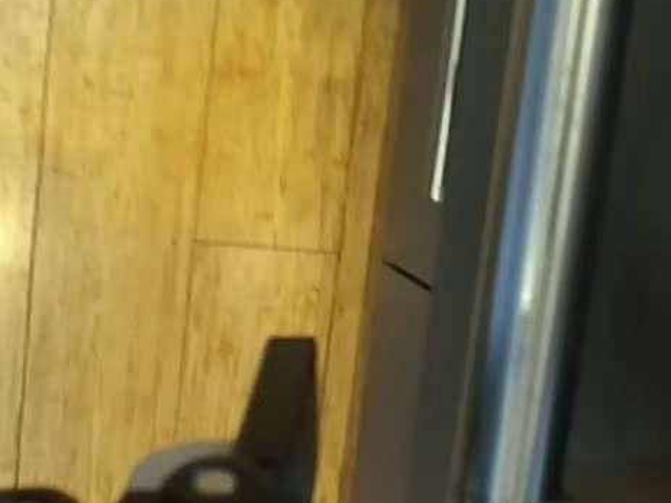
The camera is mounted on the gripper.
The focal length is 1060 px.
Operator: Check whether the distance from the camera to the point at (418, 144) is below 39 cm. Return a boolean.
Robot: false
